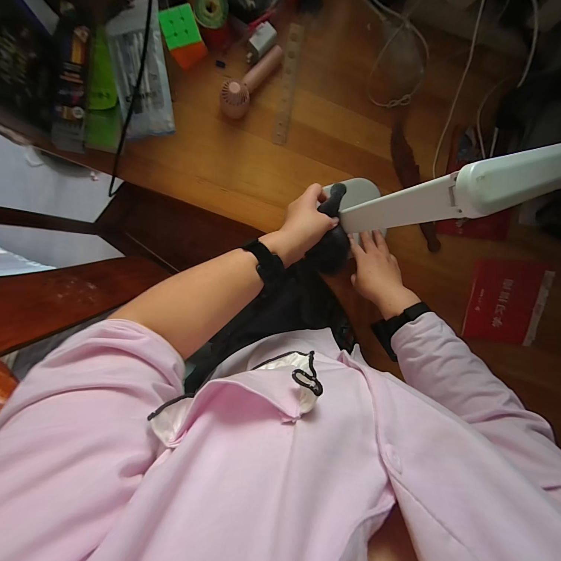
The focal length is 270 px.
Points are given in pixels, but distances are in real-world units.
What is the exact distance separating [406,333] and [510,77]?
0.549 metres

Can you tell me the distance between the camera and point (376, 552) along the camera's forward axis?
162 millimetres

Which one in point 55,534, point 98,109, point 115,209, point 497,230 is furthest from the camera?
point 115,209

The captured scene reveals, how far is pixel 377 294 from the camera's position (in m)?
0.441

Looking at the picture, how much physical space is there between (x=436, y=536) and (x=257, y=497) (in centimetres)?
9.2

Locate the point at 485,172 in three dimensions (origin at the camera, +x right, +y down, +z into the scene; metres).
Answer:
(0.160, -0.085, 0.215)

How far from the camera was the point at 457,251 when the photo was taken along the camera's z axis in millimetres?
592

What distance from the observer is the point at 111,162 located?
1.668 ft

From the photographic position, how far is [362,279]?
0.471 metres

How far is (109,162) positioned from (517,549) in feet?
2.214

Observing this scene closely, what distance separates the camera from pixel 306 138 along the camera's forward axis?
54.2 centimetres

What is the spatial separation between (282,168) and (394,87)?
252mm

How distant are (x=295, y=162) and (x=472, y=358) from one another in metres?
0.447

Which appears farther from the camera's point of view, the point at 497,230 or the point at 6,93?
the point at 497,230

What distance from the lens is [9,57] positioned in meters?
0.378

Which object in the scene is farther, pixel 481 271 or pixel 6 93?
pixel 481 271

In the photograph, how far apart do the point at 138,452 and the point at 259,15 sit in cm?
63.4

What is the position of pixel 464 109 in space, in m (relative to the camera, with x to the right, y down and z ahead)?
(0.369, -0.344, 0.553)

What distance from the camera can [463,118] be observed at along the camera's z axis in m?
0.557

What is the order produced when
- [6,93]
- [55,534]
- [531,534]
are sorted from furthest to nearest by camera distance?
[6,93]
[531,534]
[55,534]

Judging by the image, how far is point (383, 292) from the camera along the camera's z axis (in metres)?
0.438

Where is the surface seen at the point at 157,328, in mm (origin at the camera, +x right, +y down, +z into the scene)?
(-116, 45, 258)

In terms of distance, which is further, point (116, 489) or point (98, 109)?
point (98, 109)
